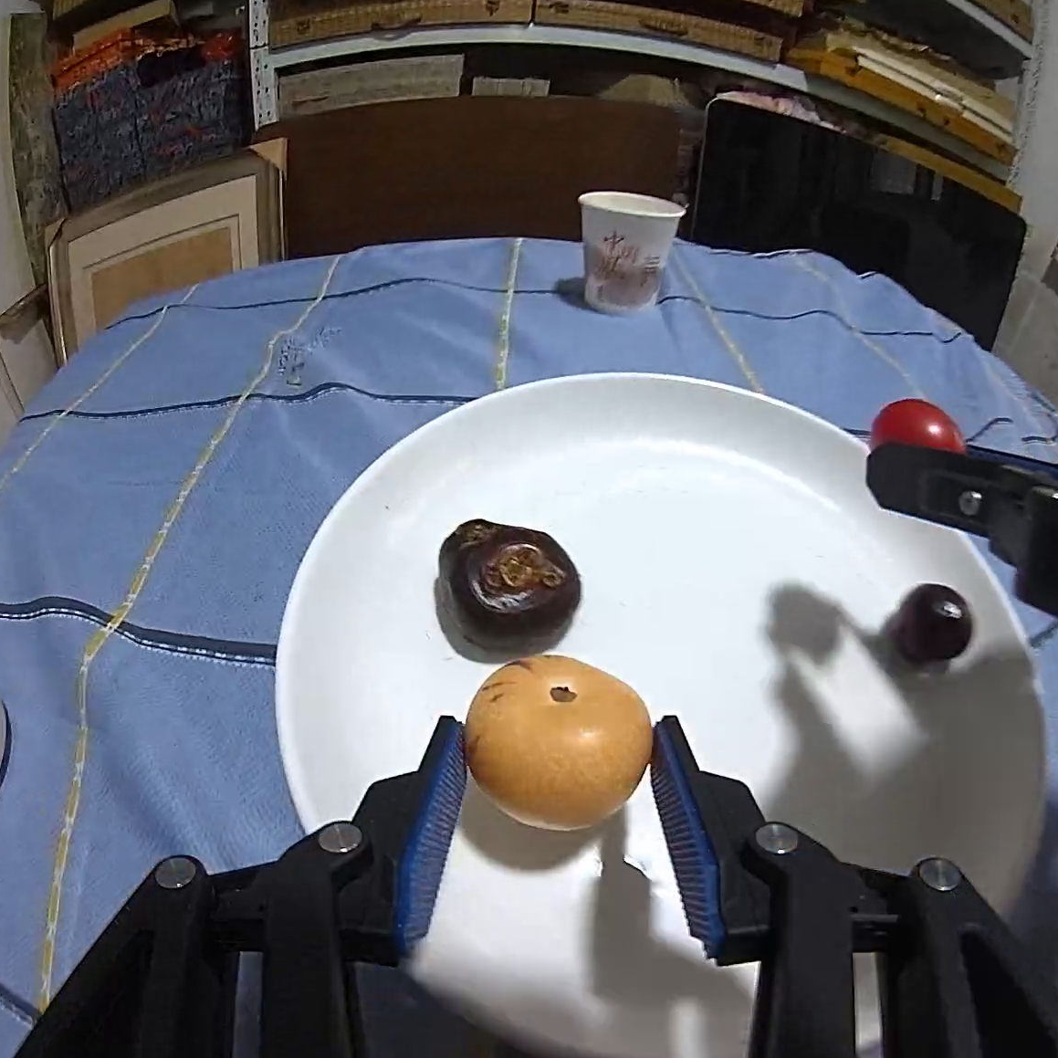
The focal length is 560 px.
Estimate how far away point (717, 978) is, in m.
0.115
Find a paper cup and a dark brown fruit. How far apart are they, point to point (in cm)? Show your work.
Paper cup: pixel (627, 229), depth ≈ 30.9 cm
Dark brown fruit: pixel (510, 588), depth ≈ 16.6 cm
Difference across the image ≈ 24.4 cm
Depth difference = 30.9 - 16.6 = 14.3 cm
Distance = √(difference across the image² + depth difference²) = √(24.4² + 14.3²) = 28.3 cm
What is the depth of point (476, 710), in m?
0.116
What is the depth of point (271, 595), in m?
0.195
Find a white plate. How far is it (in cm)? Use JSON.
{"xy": [738, 559], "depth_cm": 21.1}
